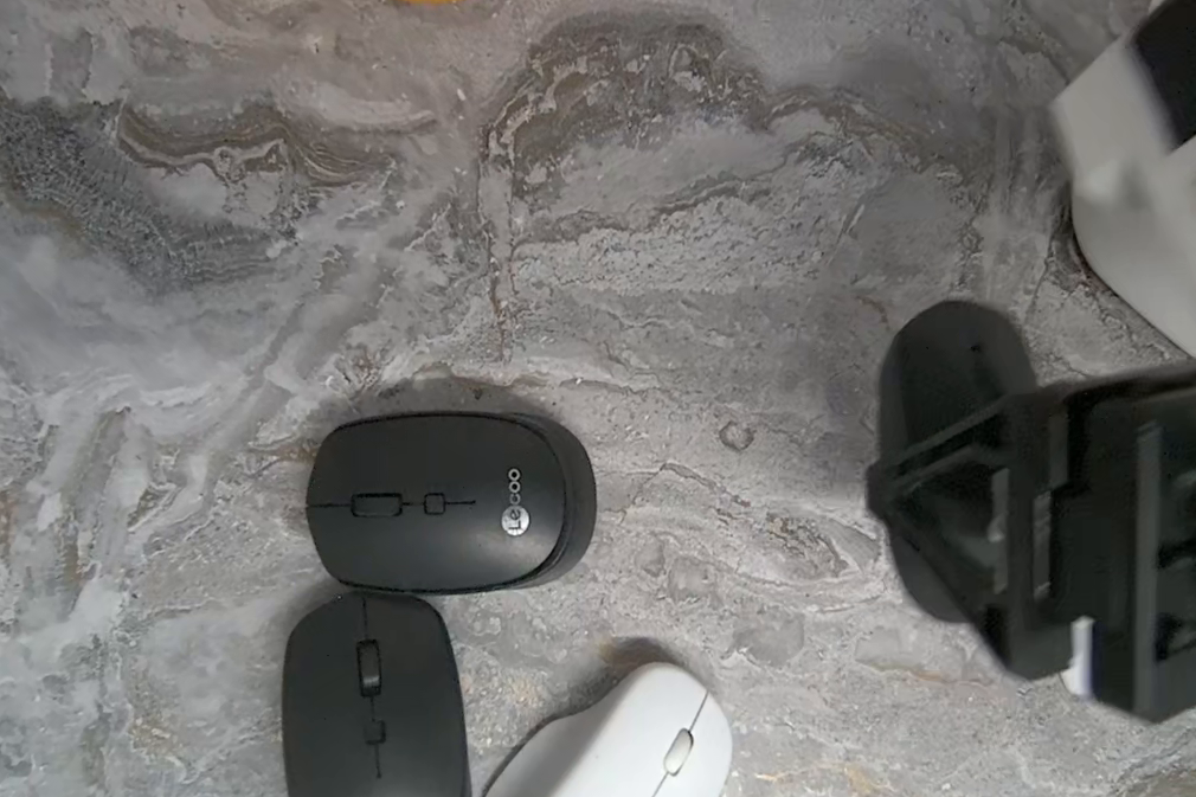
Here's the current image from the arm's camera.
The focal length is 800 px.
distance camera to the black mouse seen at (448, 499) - 26.0 centimeters.
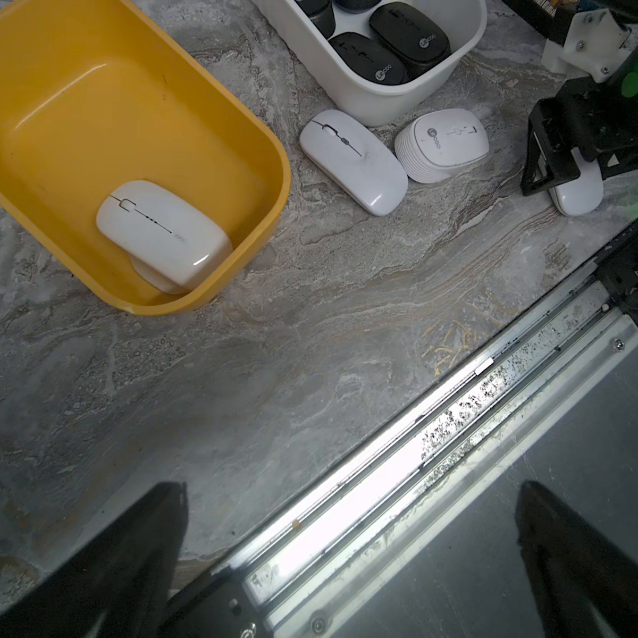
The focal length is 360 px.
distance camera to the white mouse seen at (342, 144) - 32.6 centimeters.
